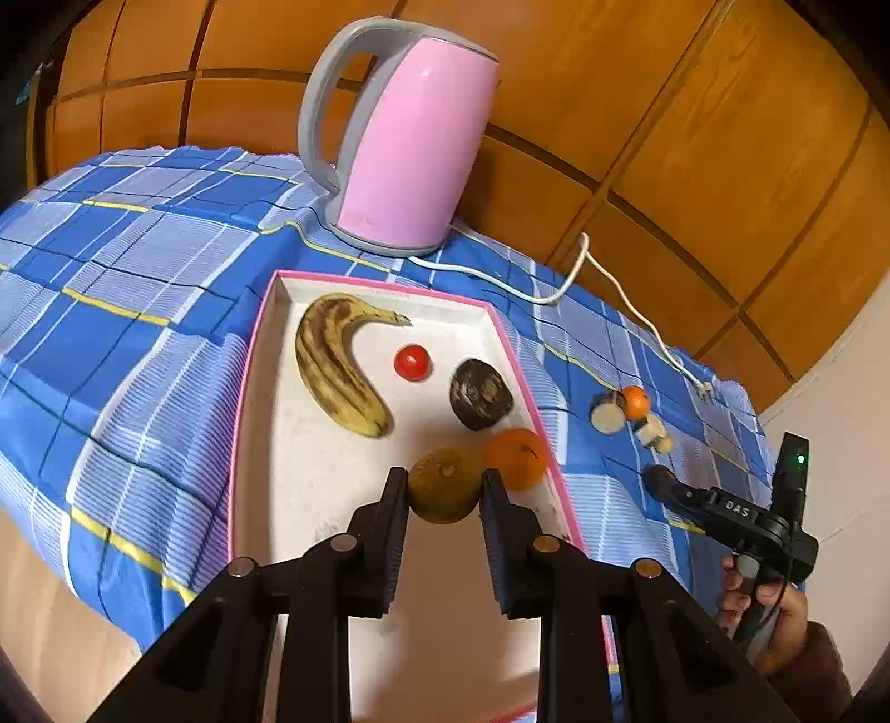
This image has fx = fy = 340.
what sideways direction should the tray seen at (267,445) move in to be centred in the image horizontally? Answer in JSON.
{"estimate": "right"}
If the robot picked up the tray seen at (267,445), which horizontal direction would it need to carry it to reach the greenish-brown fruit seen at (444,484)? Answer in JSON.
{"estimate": "right"}
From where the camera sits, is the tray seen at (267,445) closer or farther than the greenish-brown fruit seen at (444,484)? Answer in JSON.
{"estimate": "farther"}
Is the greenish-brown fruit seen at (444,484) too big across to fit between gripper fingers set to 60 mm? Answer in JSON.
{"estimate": false}
